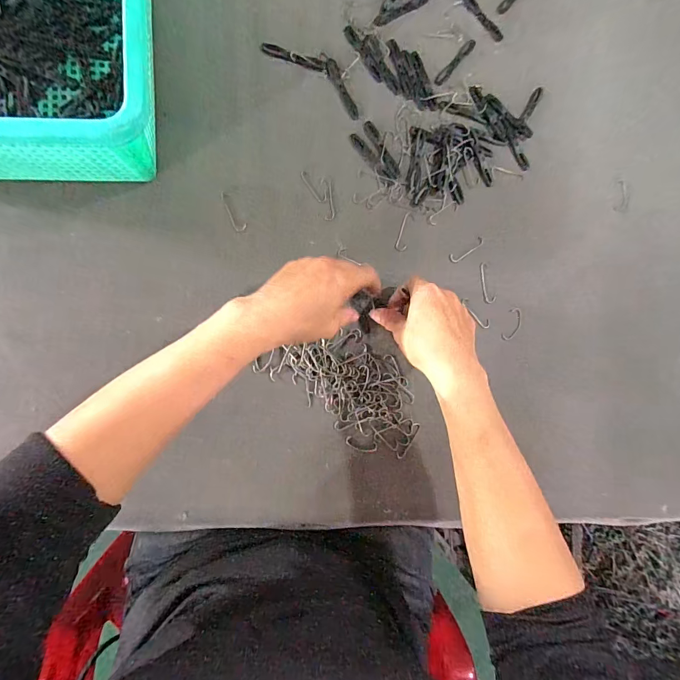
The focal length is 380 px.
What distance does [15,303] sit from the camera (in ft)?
1.138

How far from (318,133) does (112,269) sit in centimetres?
25.4

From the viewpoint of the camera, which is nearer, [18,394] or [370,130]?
[18,394]

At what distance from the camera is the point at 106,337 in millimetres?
354

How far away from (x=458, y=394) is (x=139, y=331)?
297 millimetres

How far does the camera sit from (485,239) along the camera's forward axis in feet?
1.374

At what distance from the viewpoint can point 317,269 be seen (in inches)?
12.24

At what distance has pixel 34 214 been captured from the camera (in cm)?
36.4

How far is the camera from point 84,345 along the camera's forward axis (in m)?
0.351

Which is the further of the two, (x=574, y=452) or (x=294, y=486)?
(x=574, y=452)

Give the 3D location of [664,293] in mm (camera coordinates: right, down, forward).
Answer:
(379, -54, 439)

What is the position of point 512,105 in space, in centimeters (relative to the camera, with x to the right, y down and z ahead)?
(20.0, -27.2, 43.6)

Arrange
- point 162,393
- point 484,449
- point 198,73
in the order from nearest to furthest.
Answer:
point 162,393 → point 484,449 → point 198,73

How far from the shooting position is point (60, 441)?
0.225 meters

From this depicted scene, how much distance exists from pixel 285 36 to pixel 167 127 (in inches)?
6.45

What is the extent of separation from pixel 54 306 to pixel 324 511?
32.5 centimetres

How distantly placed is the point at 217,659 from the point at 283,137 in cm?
47.8

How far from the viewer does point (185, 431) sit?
1.159 ft

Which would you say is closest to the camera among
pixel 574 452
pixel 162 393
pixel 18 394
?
pixel 162 393

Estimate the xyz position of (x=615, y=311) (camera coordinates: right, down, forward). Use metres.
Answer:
(0.314, -0.032, 0.430)

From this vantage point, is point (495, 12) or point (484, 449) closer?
point (484, 449)

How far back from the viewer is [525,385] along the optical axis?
1.364 feet

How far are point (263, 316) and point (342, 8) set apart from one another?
1.241 ft
